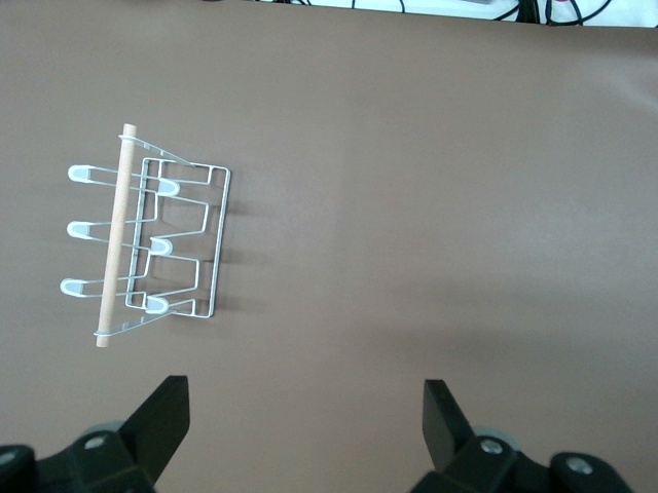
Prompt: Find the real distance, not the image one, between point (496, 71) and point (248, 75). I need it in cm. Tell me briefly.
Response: Straight-line distance, point (496, 71) to point (248, 75): 37.0 cm.

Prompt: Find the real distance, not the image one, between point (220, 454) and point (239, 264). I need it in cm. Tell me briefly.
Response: Straight-line distance, point (220, 454) to point (239, 264): 29.5 cm.

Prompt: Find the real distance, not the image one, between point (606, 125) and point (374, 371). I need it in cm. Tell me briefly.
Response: Straight-line distance, point (606, 125) to point (374, 371): 49.8 cm.

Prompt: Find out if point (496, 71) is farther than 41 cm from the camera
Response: yes

